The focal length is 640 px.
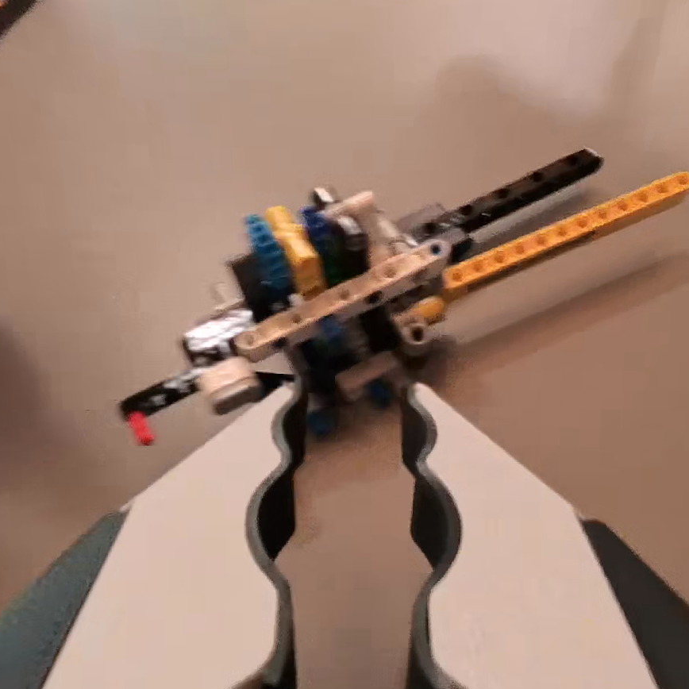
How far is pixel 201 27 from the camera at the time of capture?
1.265 ft

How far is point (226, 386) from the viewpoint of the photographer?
7.30 inches

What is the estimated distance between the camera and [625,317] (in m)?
0.229

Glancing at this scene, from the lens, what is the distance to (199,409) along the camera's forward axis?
229mm

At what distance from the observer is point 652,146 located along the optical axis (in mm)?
280

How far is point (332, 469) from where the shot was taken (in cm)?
20.7

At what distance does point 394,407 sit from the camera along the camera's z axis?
0.218 meters

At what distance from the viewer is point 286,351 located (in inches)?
8.05
